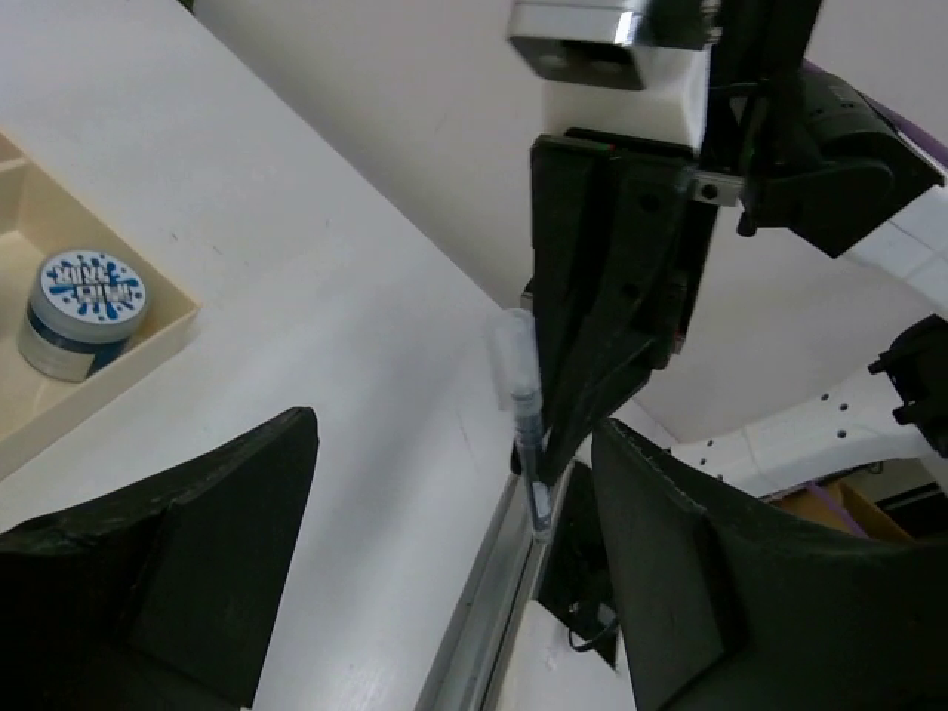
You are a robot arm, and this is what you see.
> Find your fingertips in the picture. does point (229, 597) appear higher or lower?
lower
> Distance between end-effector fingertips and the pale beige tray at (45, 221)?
0.425 m
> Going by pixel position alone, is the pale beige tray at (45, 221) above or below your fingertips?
above
